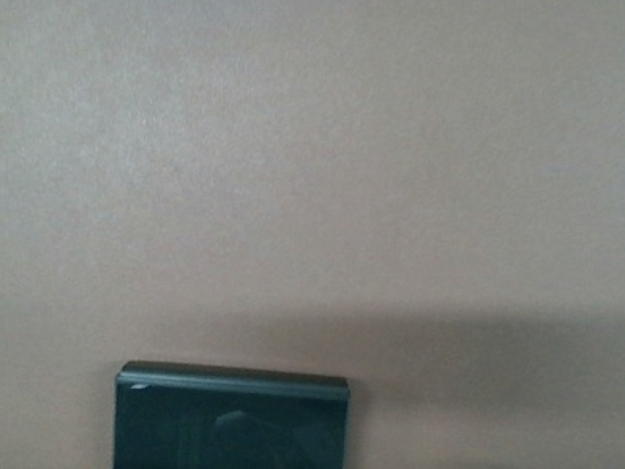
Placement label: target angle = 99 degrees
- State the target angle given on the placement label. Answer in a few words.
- 99 degrees
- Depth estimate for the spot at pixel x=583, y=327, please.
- Approx. 0.198 m
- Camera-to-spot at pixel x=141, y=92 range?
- Approx. 0.196 m
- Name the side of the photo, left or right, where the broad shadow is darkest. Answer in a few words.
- The right side
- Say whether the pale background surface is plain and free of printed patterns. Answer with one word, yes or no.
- Yes
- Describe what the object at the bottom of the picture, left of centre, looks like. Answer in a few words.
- A dark, glossy rectangular slab, possibly a phone
